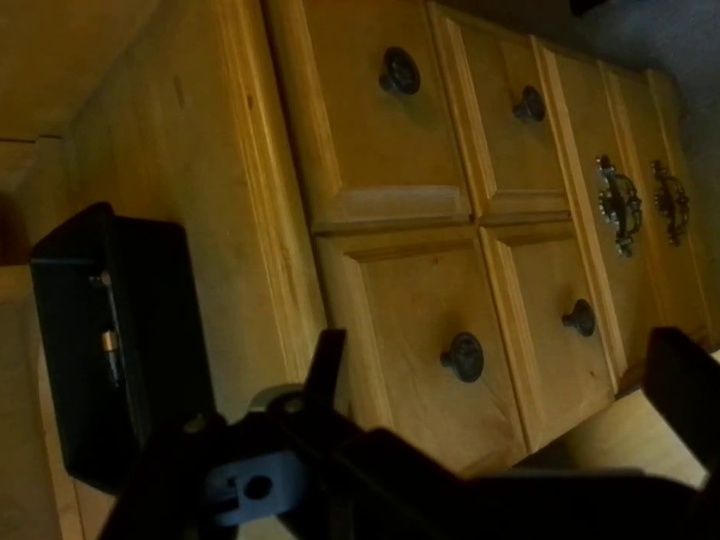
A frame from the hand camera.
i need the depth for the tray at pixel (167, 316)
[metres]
0.332

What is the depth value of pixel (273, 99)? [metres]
0.294

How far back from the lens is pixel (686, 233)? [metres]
0.688

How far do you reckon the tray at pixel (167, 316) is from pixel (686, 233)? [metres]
0.641

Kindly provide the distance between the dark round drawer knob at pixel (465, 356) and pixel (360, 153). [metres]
0.140

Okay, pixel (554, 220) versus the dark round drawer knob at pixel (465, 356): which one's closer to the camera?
dark round drawer knob at pixel (465, 356)

